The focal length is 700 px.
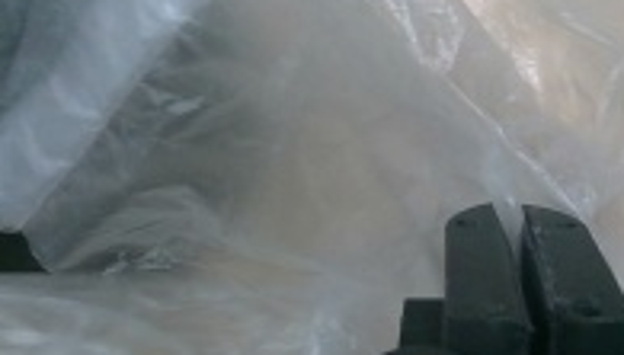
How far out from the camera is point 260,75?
0.143 m

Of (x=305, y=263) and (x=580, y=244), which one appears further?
(x=305, y=263)

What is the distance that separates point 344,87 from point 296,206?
0.025 metres

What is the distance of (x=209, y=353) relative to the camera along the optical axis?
0.124 m

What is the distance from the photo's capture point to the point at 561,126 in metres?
0.132

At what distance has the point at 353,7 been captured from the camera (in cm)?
14.4

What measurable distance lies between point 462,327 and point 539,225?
2.5 centimetres

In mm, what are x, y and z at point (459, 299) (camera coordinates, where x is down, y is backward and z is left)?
(14, -78, -17)

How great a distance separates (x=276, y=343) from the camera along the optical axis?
124 millimetres

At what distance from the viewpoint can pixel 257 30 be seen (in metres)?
0.145

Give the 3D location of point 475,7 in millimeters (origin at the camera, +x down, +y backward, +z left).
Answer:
(-36, -147, -35)

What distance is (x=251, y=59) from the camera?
0.143 meters

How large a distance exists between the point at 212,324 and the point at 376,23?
0.066 m

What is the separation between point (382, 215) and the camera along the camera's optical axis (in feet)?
0.433

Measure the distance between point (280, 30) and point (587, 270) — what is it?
3.39 inches

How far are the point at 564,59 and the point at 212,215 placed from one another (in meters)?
0.078

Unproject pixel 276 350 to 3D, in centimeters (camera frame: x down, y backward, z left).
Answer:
(3.0, -12.3, 0.6)

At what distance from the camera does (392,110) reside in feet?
0.449
